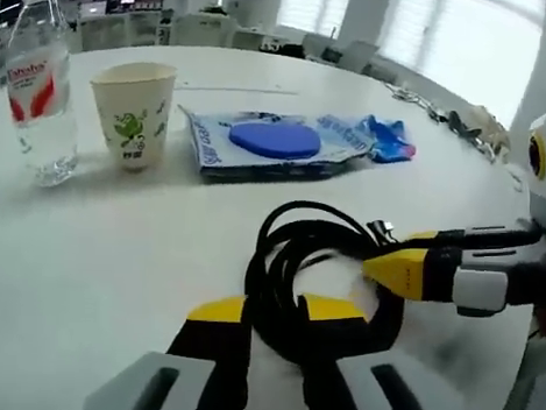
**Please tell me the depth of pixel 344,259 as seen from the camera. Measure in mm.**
174 mm

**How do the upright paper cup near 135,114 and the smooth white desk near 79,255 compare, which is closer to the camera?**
the smooth white desk

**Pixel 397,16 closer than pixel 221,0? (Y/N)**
Y

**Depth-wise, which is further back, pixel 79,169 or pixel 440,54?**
pixel 440,54

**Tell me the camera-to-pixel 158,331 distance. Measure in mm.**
106 mm

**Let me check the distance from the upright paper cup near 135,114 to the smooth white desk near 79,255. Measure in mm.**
107 mm

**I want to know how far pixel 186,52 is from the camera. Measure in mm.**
641 mm

